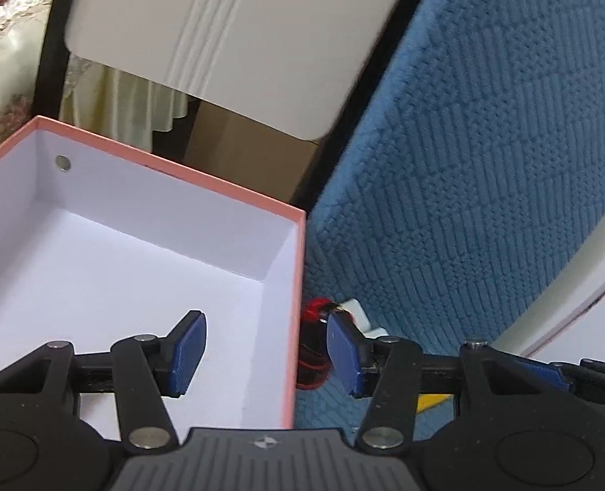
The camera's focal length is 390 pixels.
Query: Please compute the straight-line distance between pixel [578, 157] and pixel [162, 176]. Use centimetres.
Result: 46.0
Query: Please tell me the depth of pixel [124, 318] as seen from the camera. Use centimetres.
Result: 36.2
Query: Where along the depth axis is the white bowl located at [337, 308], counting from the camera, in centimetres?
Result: Can't see any white bowl
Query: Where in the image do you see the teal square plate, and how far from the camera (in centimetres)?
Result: Not found
Query: The pink box located at [297, 266] — depth, in centimetres?
Result: 35.1
